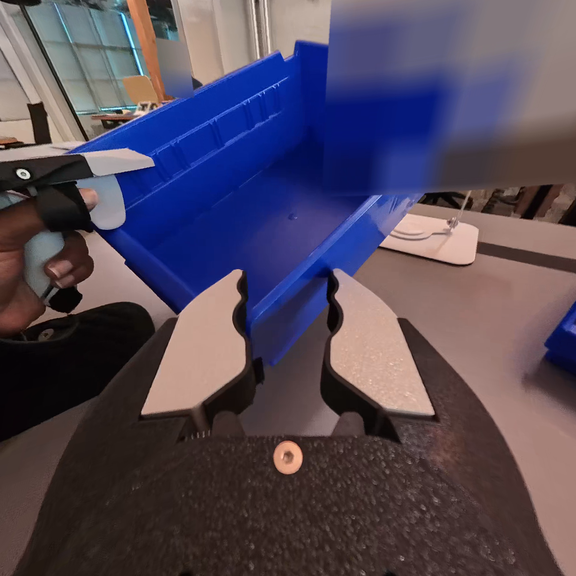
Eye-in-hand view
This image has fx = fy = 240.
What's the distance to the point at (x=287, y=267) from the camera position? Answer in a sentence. The point at (x=287, y=267) lies at roughly 22.6 centimeters from the camera.
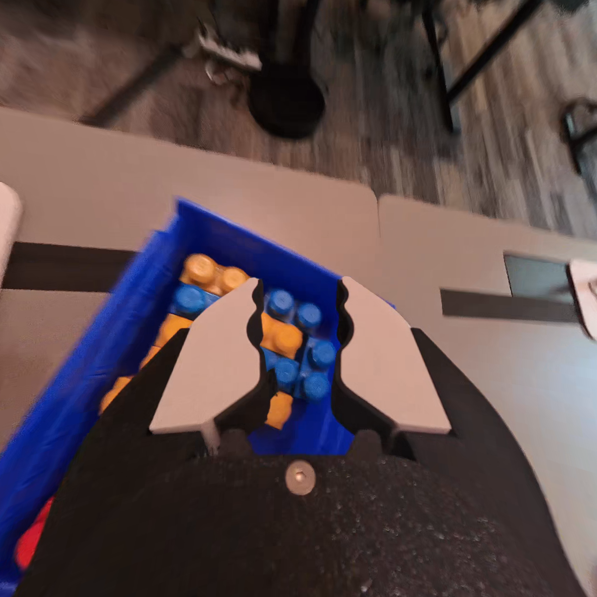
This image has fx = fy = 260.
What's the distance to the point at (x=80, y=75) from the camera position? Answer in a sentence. The point at (x=80, y=75) lies at roughly 102.2 centimeters from the camera.
